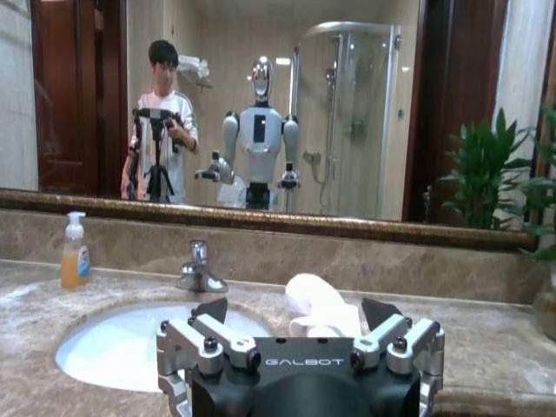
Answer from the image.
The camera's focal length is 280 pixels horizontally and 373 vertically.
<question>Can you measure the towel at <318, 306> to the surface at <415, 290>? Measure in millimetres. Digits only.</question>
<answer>429</answer>
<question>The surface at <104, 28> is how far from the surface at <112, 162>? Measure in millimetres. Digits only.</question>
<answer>734</answer>
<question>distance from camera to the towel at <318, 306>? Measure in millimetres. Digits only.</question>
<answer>594</answer>
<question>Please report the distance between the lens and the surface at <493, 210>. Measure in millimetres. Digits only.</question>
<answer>897</answer>
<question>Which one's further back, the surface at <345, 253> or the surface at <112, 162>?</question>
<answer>surface at <112, 162></answer>
